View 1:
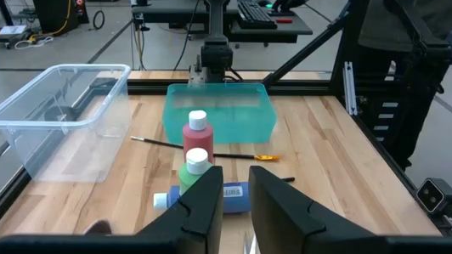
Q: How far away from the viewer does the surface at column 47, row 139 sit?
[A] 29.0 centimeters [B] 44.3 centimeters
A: B
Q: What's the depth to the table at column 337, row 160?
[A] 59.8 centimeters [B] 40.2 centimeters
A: A
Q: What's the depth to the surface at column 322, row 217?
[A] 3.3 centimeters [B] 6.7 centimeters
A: B
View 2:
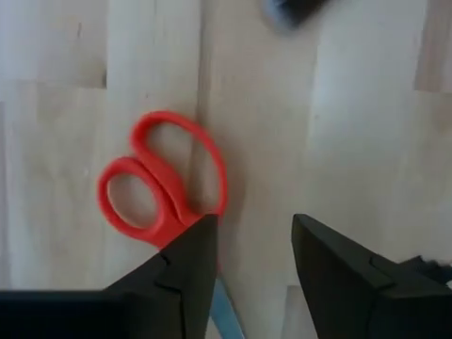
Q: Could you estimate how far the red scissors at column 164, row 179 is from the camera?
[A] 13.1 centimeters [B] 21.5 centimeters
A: A
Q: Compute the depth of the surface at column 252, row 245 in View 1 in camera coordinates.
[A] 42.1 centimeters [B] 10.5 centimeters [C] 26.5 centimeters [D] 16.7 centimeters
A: A
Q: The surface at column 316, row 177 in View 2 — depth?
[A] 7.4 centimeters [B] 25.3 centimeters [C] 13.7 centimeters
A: C
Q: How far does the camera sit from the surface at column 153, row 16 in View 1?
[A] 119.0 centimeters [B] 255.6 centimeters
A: A
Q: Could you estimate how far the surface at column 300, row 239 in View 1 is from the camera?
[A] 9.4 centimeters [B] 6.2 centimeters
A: B
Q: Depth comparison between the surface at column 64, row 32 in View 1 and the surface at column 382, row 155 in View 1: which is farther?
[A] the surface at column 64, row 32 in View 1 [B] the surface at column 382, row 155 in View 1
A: A
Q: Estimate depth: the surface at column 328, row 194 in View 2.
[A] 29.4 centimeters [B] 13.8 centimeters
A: B
